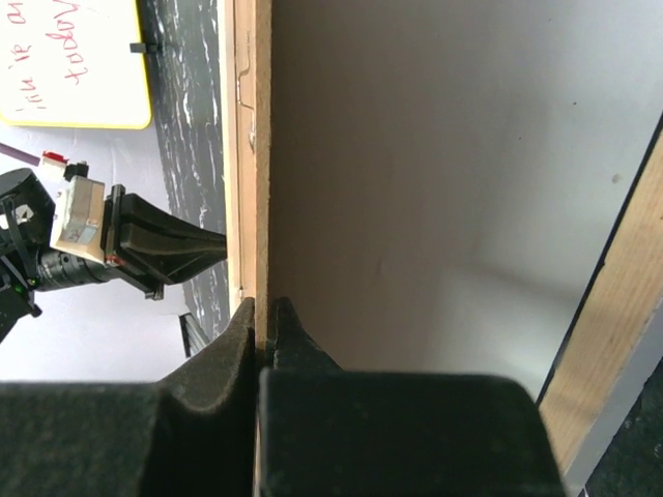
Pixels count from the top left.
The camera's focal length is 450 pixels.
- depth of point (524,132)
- Depth: 16.1cm.
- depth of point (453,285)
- Depth: 21.3cm.
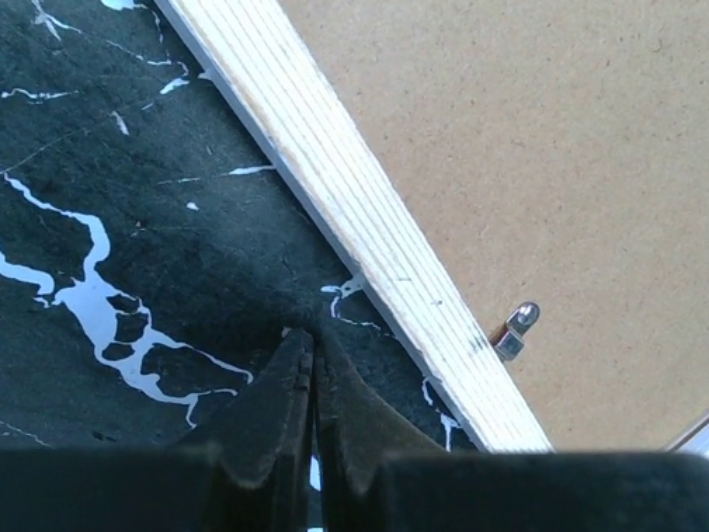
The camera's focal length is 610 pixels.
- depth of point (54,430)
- Depth: 13.3cm.
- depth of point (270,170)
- Depth: 13.1cm.
